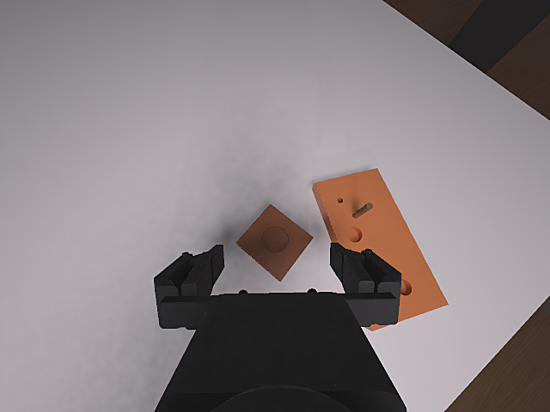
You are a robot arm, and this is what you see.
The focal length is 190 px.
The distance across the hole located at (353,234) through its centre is 2.0 centimetres.
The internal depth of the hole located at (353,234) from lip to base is 1.0 centimetres.
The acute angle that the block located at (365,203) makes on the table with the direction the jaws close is 76°.
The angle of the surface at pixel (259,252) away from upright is 90°.
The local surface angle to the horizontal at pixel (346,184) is 0°.
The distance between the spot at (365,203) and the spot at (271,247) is 13.4 centimetres.
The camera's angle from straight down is 20°.
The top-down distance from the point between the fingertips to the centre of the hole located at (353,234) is 10.0 centimetres.
